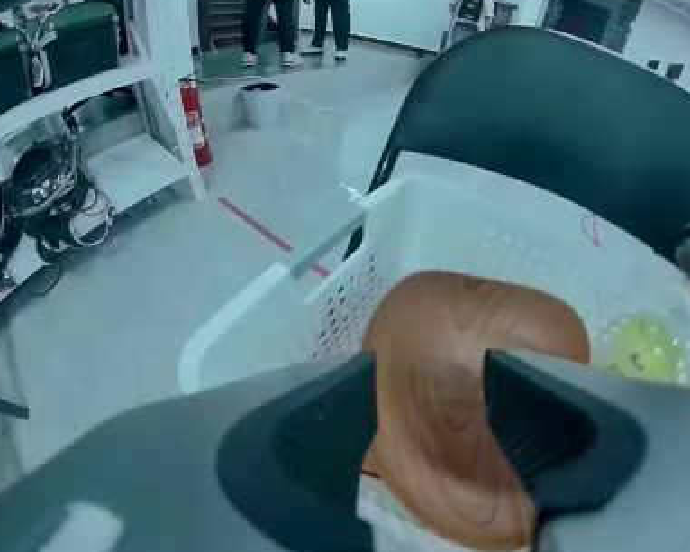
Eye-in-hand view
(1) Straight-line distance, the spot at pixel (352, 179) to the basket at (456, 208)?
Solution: The 3D distance between the spot at pixel (352, 179) and the basket at (456, 208) comes to 1192mm.
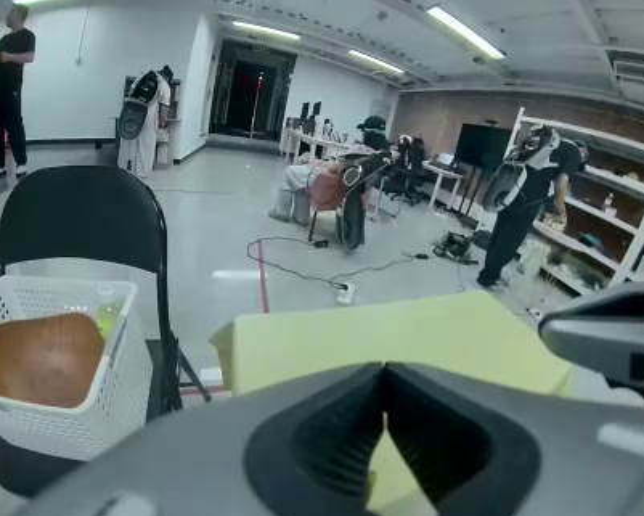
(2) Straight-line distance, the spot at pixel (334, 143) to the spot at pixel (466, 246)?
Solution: The 3D distance between the spot at pixel (334, 143) and the spot at pixel (466, 246) comes to 2151mm.
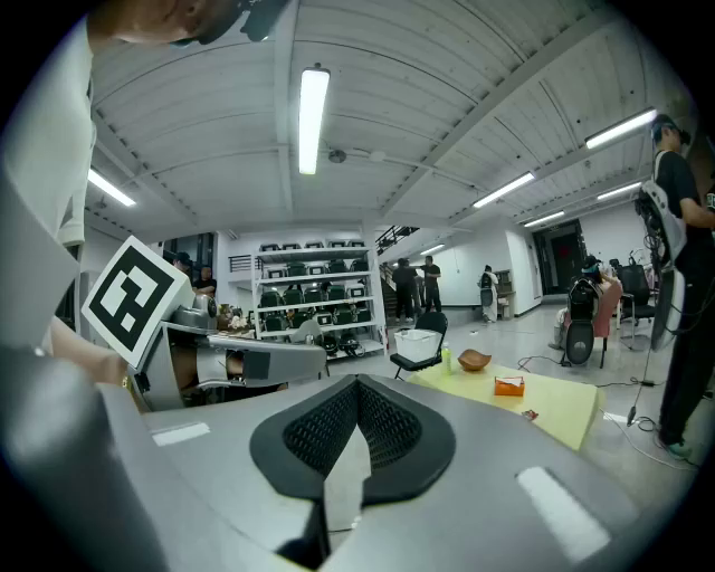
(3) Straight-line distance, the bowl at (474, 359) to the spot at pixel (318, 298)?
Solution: The 3D distance between the bowl at (474, 359) and the spot at pixel (318, 298) comes to 2211mm.
